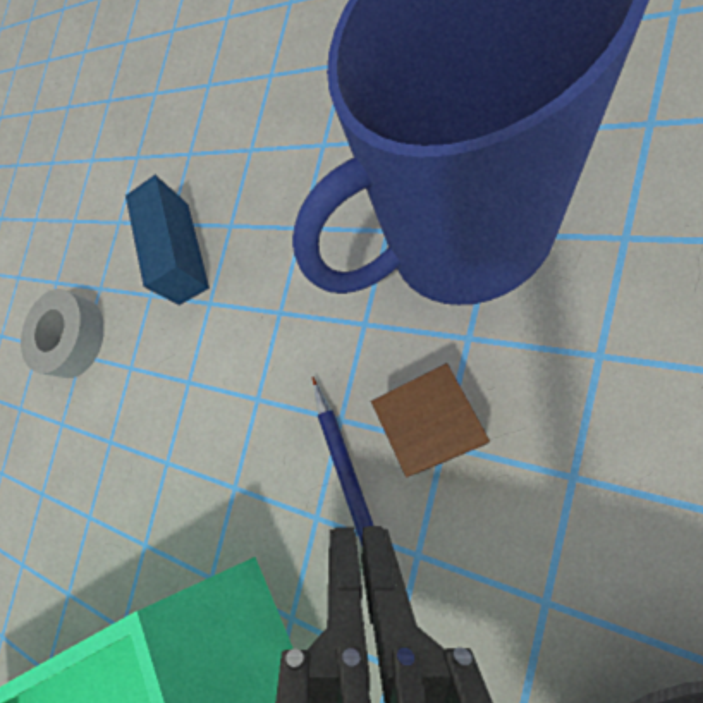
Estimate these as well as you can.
Question: Guess how far the block located at (428, 421) is from the lens. In centimetres, please. Number only.
Answer: 15.2

Question: Who is nearer to the camera, the spot at pixel (263, 494) or the mug located at (473, 71)?
Answer: mug located at (473, 71)

Question: If I'm looking through this camera, how far away is the pen located at (342, 463), in centimetres? Number only.
Answer: 18.3

Question: How much further away from here is the spot at pixel (339, 155) than the spot at pixel (695, 133), in centimetres? Number only.
Answer: 5.3

Question: At what distance from the camera does the spot at pixel (262, 30) appear, in centimetres? Number only.
Answer: 29.0

Question: Quick one: depth of the spot at pixel (657, 447), in centimetres? Number only.
Answer: 16.0

Question: depth from camera for the spot at pixel (11, 504)
In centimetres, please. Number only.
Answer: 25.2

Question: Tell me how far it is between the block located at (428, 421) and the pen located at (342, 463). In centimetres, please. Number only.
Answer: 5.4

